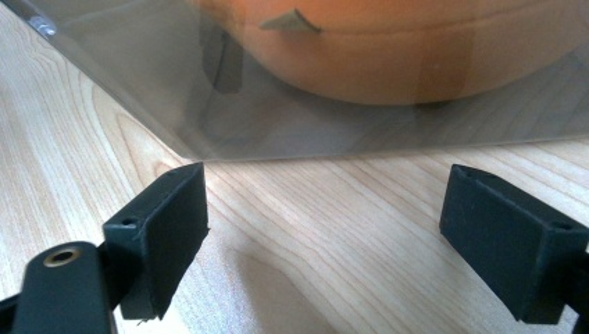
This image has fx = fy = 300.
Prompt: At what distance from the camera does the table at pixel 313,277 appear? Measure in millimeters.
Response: about 102 mm

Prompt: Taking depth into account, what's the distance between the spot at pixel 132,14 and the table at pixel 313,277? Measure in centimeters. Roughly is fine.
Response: about 9 cm

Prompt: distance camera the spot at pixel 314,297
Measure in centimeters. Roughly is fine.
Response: about 10 cm

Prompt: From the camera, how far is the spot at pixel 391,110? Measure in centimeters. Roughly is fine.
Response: about 9 cm

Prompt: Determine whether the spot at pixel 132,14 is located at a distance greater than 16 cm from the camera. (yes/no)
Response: no

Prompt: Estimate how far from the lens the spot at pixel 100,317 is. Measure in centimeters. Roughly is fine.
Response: about 5 cm

